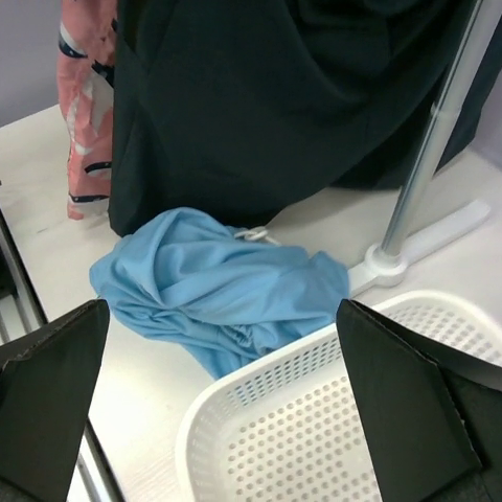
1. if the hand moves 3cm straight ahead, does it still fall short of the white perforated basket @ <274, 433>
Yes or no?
yes
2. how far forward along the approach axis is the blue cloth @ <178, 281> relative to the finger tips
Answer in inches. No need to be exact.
7in
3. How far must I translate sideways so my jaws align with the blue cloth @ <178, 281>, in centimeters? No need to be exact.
5cm to the left
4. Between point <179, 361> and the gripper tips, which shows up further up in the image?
the gripper tips
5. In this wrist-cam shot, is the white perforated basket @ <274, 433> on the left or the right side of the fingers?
right
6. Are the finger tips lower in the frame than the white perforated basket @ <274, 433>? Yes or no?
no
